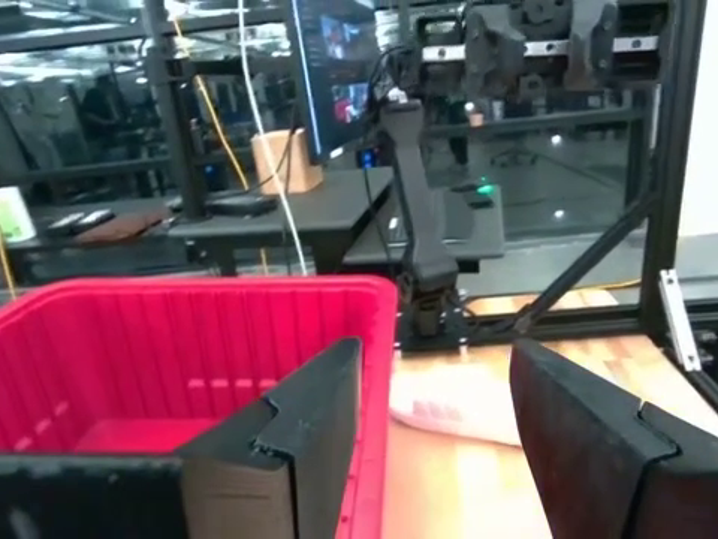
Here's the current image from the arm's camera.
is the spot at pixel (189, 89) behind the spot at pixel (537, 255) depth-wise
Reply YES or NO.
NO
Distance of the spot at pixel (187, 92) relative to the spot at pixel (537, 255) (meters)?
2.978 metres
What depth does the camera see the spot at pixel (187, 92) at (meters)?
1.173 metres
Camera-to-spot at pixel (549, 47) range (meters)?
0.374 metres
Please tell me whether the spot at pixel (498, 219) or the spot at pixel (620, 44) is farther from the camera.
the spot at pixel (498, 219)
is the spot at pixel (486, 240) further away than 0.61 metres from cam
Reply YES or NO.
YES
